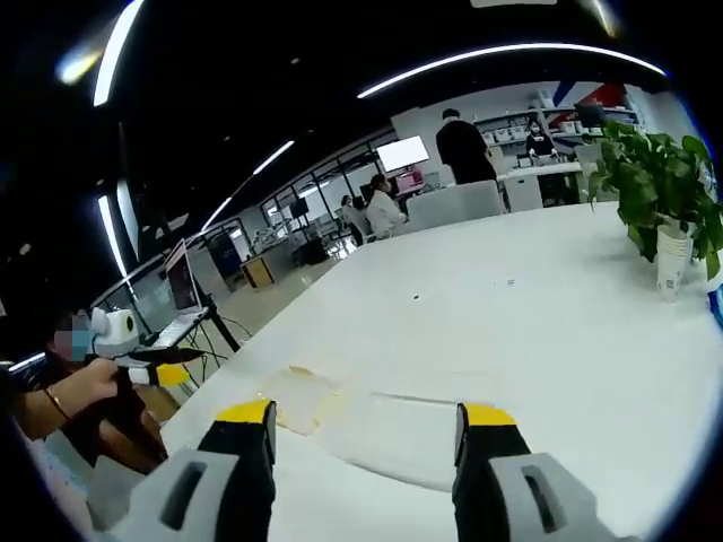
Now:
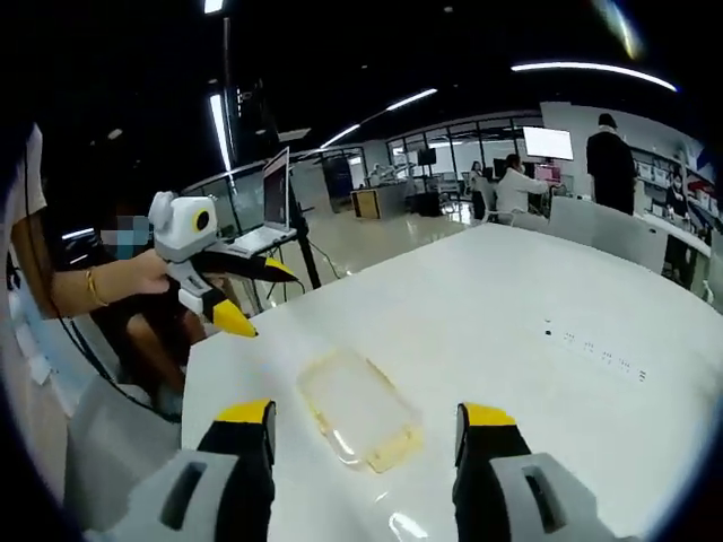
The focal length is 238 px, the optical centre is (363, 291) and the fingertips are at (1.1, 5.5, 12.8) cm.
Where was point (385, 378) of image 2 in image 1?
[309, 371]
